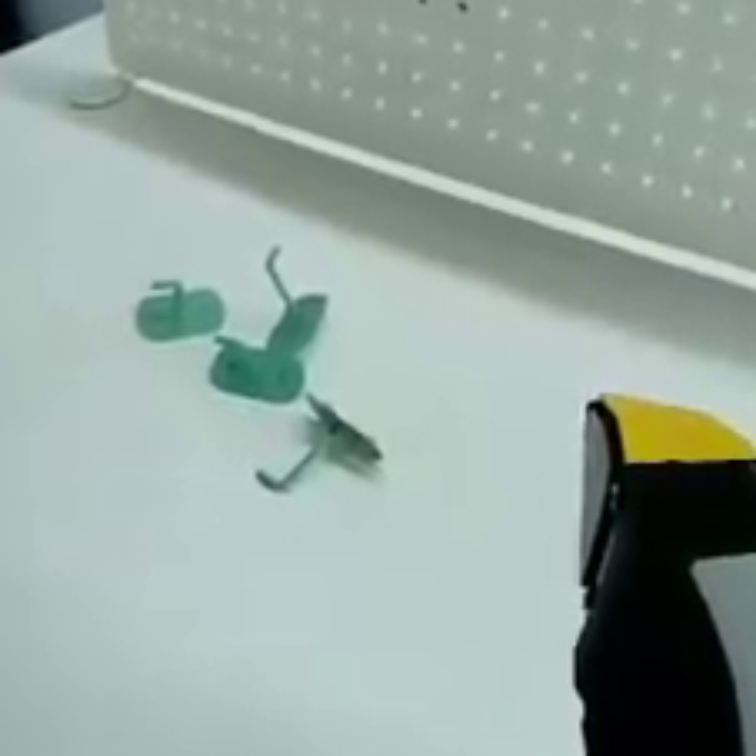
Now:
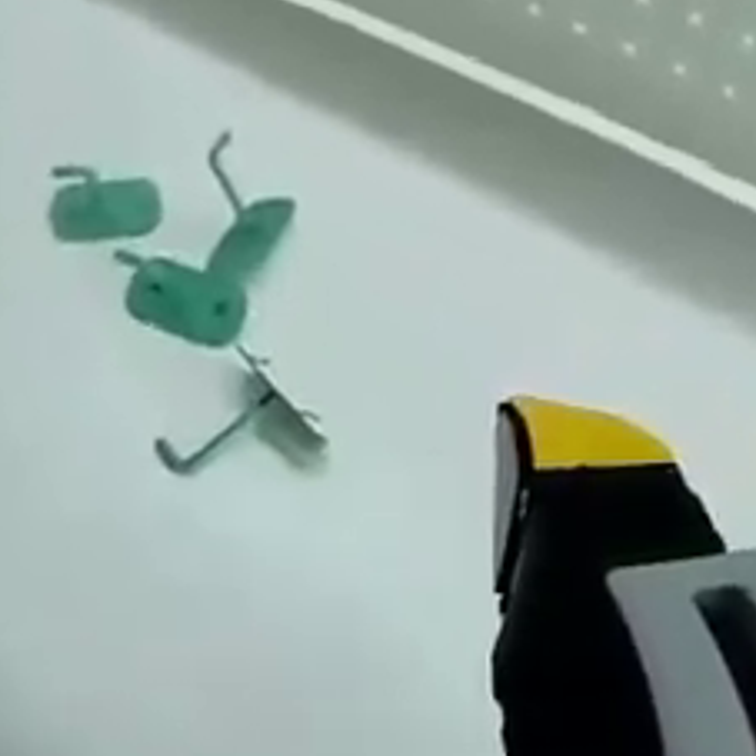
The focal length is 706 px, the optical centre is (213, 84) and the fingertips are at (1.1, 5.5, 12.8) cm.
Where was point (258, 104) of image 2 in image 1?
[287, 228]
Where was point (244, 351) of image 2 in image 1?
[313, 400]
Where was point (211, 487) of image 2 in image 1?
[301, 500]
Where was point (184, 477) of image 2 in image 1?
[281, 494]
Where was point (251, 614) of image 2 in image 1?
[347, 582]
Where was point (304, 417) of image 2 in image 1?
[368, 439]
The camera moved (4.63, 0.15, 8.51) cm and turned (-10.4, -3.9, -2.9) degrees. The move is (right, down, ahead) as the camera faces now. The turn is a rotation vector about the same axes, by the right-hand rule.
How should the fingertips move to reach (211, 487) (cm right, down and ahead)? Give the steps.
In image 1: (301, 500)
Lens distortion: too large to triangulate
Depth by eye ≈ 18.6 cm
Right of the camera ≈ -0.1 cm
Down from the camera ≈ 12.0 cm
Offset = (right, down, depth) - fingertips = (-0.1, 12.0, 18.6) - (1.1, 5.5, 12.8) = (-1.2, 6.5, 5.8) cm
Between the fingers? no
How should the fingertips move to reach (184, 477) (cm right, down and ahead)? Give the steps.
In image 1: (281, 494)
Lens distortion: too large to triangulate
Depth by eye ≈ 18.9 cm
Right of the camera ≈ -0.9 cm
Down from the camera ≈ 11.8 cm
Offset = (right, down, depth) - fingertips = (-0.9, 11.8, 18.9) - (1.1, 5.5, 12.8) = (-2.0, 6.3, 6.1) cm
Between the fingers? no
